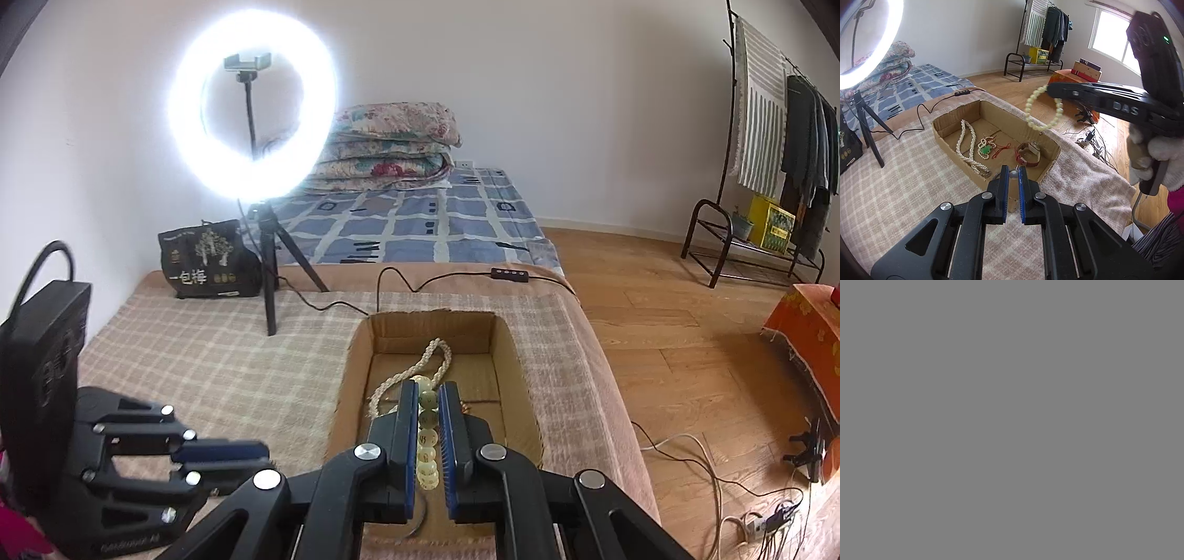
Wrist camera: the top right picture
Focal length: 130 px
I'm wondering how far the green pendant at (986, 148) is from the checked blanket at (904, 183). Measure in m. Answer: 0.21m.
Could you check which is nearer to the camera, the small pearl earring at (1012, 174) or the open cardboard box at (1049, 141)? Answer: The small pearl earring.
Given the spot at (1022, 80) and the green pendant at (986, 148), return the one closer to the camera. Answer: The green pendant at (986, 148).
